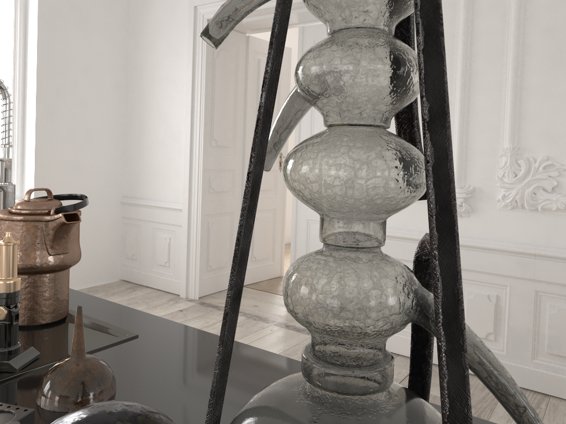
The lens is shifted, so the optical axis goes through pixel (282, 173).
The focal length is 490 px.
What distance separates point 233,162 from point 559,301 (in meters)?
2.86

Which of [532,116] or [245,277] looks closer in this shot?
[532,116]

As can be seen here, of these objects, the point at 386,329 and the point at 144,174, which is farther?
the point at 144,174

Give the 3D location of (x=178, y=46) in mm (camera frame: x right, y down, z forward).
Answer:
(-933, -1132, 4354)

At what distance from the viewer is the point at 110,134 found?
4.64 meters

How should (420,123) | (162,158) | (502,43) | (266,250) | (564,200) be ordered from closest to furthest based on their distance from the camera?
(564,200) → (502,43) → (420,123) → (162,158) → (266,250)

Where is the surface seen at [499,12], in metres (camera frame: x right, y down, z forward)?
(1.26, -0.93, 2.83)

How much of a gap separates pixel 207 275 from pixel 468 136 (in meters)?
2.56

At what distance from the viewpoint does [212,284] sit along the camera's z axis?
4420 millimetres

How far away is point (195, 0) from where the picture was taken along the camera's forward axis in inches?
164

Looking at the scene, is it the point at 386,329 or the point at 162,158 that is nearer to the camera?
the point at 386,329

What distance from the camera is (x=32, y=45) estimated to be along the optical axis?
407cm

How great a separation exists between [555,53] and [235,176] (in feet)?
9.28

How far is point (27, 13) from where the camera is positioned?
4.12 m

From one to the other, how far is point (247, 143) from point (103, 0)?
1869 mm

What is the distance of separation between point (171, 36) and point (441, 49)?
4.41 metres

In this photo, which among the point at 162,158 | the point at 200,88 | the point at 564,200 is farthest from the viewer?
the point at 162,158

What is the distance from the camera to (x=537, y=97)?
2.72 m

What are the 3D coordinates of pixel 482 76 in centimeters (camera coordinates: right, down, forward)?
(118, -57, 288)

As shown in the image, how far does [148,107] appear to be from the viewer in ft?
15.0

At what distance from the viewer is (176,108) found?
4.38m

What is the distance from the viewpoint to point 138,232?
4673mm

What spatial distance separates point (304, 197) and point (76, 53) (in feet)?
14.8
